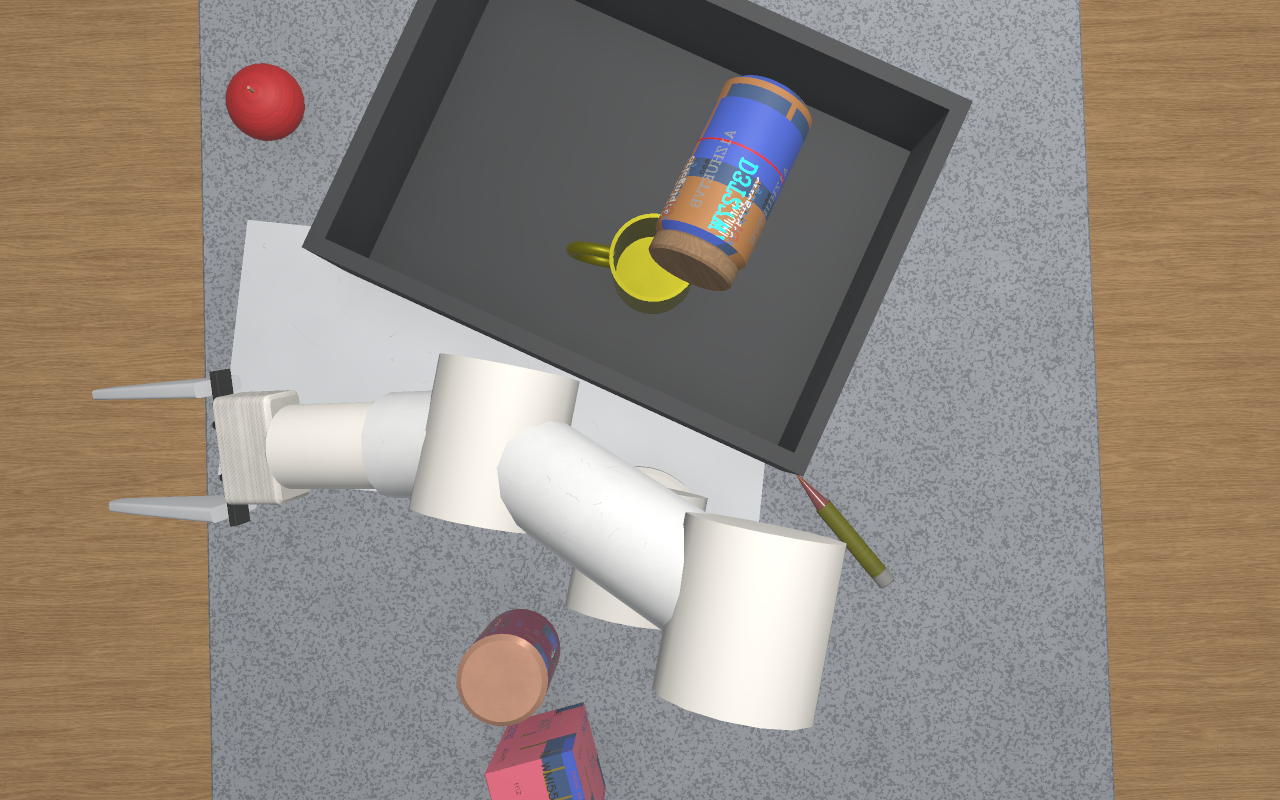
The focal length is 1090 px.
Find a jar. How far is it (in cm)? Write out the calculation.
Position in the image: (730, 182)
Opposite edges: (683, 280), (779, 83)
Size in the image = sqrt((779 - 683)^2 + (280 - 83)^2) = 219 px
True size: about 15.4 cm
Depth = focal length * true size / size in the image = 1090 * 15.4 / 219 = 76.6 cm
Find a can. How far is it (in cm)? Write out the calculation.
Position in the image: (509, 668)
Opposite edges: (469, 647), (548, 686)
Size in the image = sqrt((548 - 469)^2 + (686 - 647)^2) = 88 px
True size: about 6.3 cm
Depth = focal length * true size / size in the image = 1090 * 6.3 / 88 = 78.0 cm
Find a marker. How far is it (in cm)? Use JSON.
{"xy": [849, 536], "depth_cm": 88.9}
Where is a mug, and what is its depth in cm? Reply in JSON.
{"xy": [635, 267], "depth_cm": 90.5}
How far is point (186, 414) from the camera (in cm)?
180.5
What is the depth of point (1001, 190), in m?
0.913
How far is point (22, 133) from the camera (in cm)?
182.2
